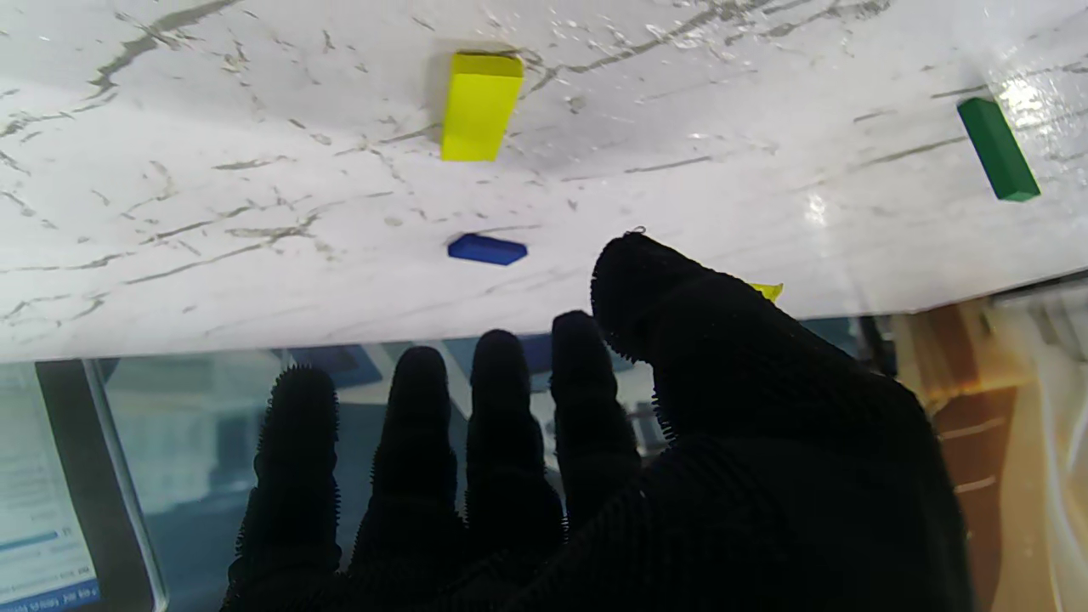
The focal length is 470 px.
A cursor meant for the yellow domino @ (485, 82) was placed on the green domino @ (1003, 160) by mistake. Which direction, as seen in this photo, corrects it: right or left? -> left
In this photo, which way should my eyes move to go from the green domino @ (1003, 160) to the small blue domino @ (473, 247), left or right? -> left
